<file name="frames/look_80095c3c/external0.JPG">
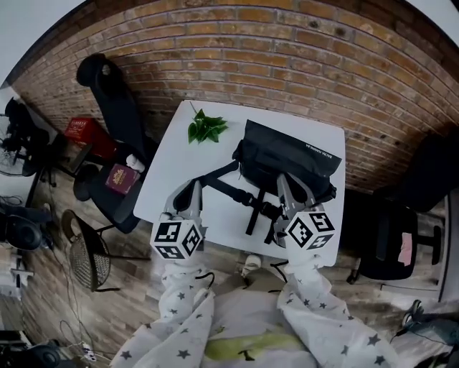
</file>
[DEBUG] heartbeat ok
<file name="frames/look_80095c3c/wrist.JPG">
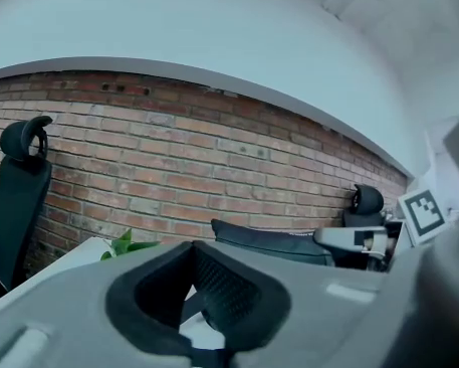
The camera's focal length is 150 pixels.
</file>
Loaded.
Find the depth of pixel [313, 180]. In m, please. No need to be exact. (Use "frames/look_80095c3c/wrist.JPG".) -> 0.78
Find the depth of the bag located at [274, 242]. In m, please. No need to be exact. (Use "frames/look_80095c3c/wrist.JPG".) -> 0.32
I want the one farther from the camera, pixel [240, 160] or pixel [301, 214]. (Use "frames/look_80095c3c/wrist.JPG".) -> pixel [301, 214]
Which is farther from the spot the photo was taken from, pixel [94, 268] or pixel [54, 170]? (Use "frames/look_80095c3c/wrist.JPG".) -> pixel [54, 170]
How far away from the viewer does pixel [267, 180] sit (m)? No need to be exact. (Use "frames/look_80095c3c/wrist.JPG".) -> 0.67
